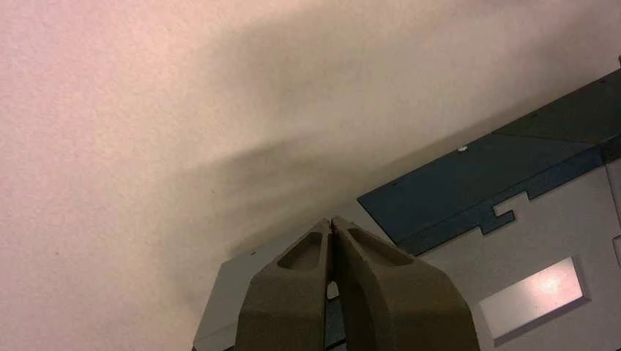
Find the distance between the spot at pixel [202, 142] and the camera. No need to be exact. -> Approximately 21 cm.
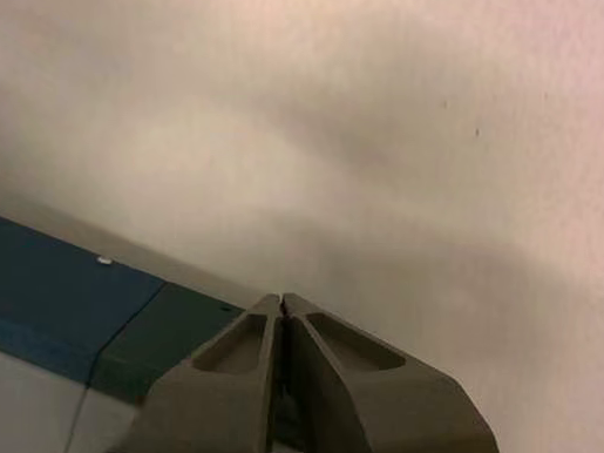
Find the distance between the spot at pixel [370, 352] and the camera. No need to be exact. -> Approximately 10 cm.
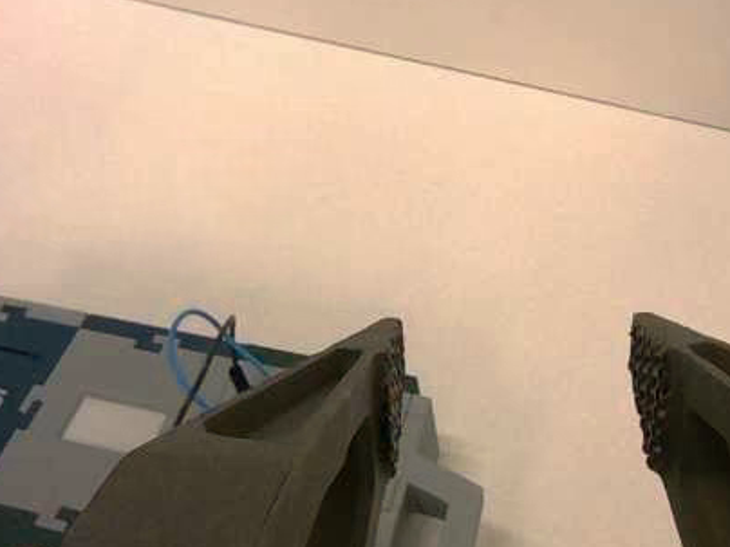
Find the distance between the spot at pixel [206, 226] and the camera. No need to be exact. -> Approximately 63 cm.
